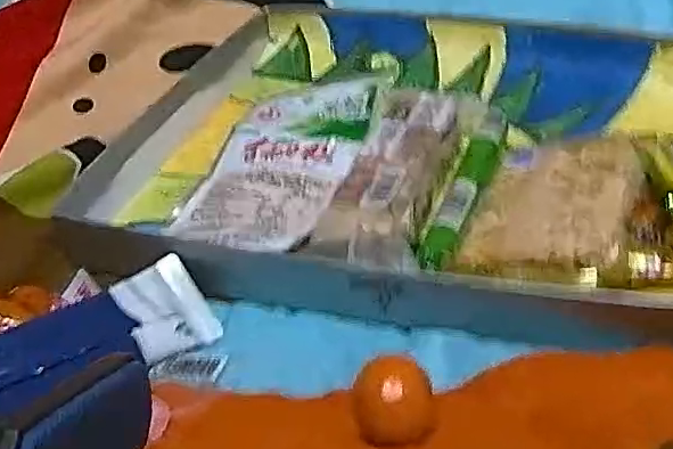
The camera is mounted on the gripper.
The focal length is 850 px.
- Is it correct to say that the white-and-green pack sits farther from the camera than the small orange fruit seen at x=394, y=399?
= yes
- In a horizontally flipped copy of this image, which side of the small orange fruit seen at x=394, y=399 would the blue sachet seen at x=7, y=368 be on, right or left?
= right
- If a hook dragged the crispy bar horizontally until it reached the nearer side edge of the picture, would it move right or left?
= right
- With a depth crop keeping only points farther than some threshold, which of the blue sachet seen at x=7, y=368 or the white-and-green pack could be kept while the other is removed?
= the white-and-green pack
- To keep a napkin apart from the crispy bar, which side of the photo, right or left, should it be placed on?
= left
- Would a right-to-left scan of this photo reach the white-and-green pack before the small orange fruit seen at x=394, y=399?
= no
